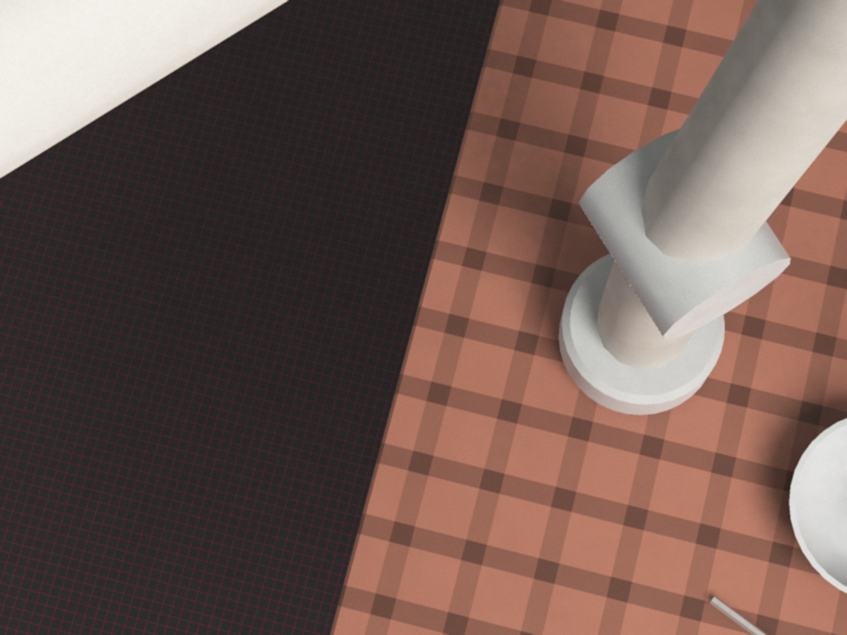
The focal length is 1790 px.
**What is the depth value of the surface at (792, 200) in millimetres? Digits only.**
1010

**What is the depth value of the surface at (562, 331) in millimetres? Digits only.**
959

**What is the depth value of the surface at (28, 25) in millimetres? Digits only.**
292

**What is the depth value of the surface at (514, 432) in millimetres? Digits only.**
976

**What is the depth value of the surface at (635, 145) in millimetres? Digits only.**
1019

